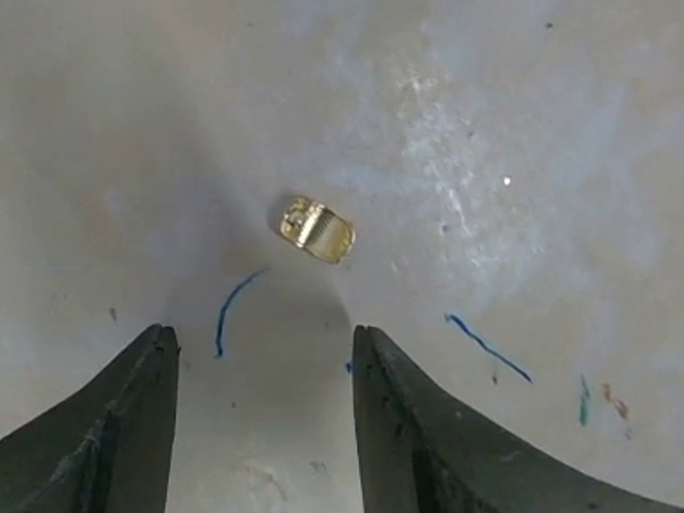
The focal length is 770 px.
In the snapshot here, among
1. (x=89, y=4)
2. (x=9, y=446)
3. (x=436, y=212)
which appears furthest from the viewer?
(x=436, y=212)

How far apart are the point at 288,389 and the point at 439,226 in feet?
0.150

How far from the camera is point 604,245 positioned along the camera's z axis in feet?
0.543

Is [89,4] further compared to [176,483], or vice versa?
[176,483]

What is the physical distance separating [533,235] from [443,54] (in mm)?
41

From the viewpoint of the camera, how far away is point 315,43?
14.6cm

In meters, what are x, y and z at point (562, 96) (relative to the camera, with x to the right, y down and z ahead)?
(0.043, -0.032, 0.157)

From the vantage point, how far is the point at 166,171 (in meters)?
0.145

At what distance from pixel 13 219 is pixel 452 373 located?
0.095 metres

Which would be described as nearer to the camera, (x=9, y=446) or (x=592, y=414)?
(x=9, y=446)

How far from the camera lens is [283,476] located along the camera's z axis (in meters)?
0.163

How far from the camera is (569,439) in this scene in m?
0.174

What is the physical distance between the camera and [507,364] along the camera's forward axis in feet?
0.548

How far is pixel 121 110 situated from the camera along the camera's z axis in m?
0.141

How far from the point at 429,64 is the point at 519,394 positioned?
7.2 centimetres

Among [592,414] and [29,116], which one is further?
[592,414]

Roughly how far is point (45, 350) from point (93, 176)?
0.036 meters

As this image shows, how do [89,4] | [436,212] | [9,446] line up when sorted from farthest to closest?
[436,212] → [89,4] → [9,446]

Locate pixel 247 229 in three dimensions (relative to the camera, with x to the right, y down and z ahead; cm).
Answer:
(-1.9, -0.5, 15.1)

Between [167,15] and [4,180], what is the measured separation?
0.144 feet

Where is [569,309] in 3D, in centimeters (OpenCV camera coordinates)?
(4.7, 1.1, 16.7)

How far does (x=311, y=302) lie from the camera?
0.156 meters

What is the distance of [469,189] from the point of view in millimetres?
157
